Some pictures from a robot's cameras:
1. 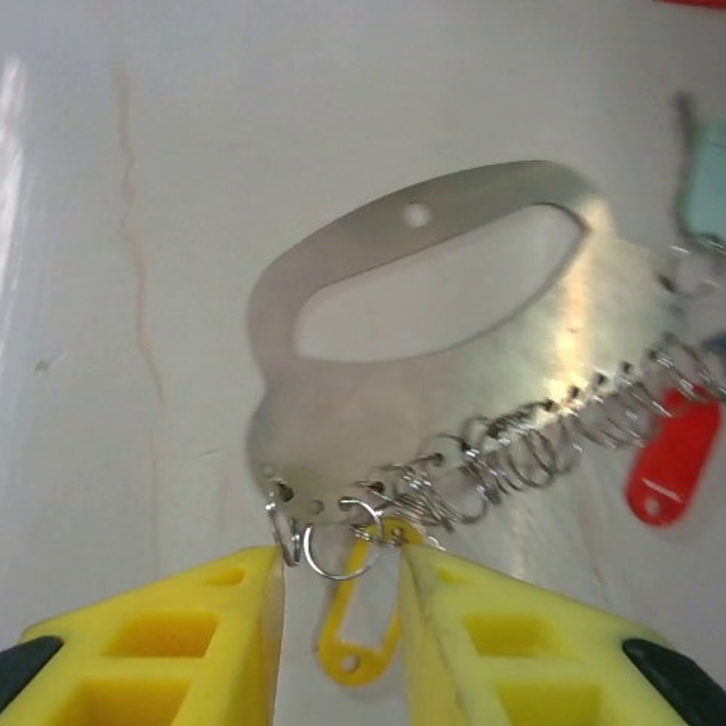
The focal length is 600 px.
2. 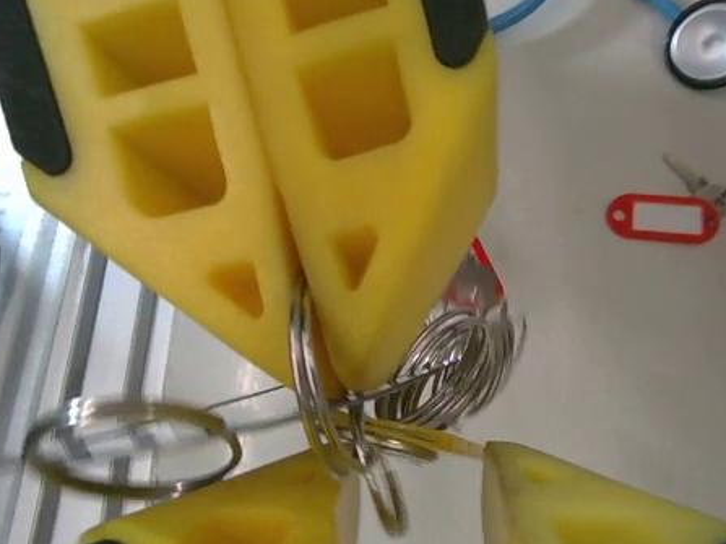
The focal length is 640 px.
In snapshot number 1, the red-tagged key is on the right.
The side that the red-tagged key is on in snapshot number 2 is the right.
